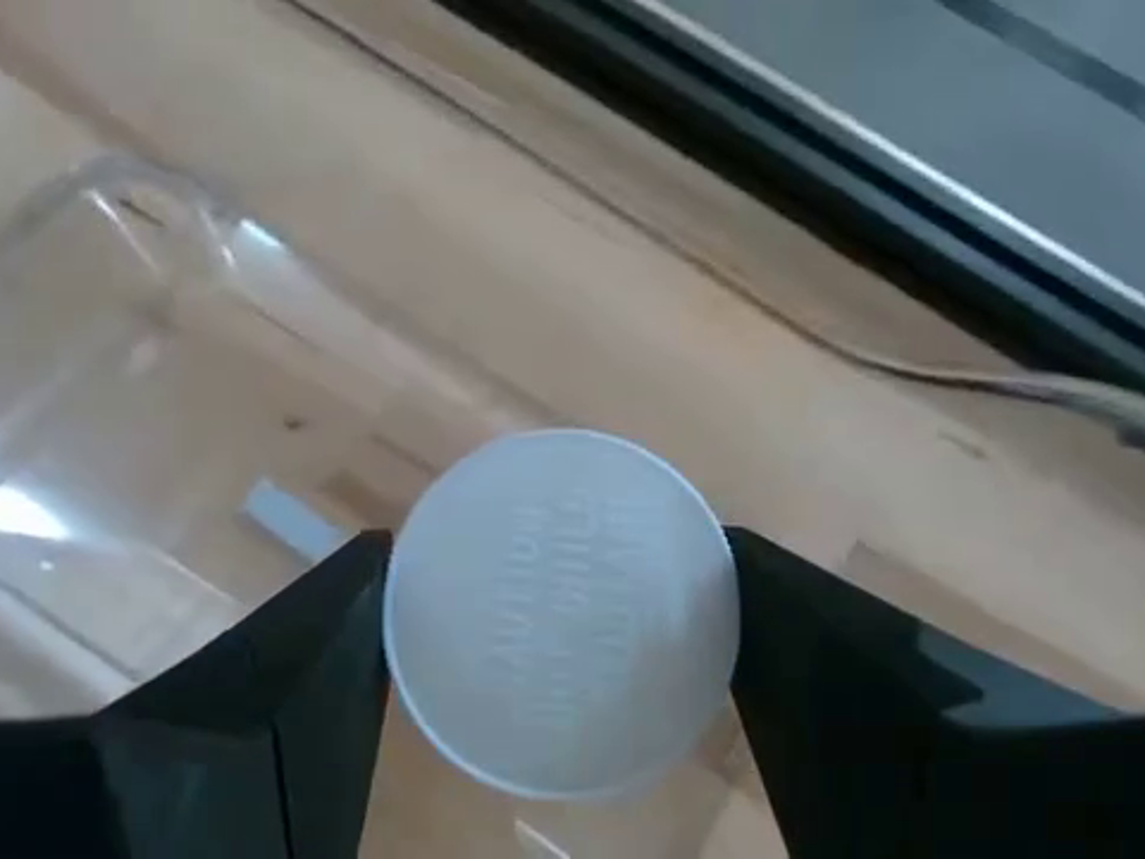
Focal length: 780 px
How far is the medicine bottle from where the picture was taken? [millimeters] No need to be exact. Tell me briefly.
It's about 92 millimeters away.
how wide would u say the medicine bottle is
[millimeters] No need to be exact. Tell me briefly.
The medicine bottle: about 42 millimeters.
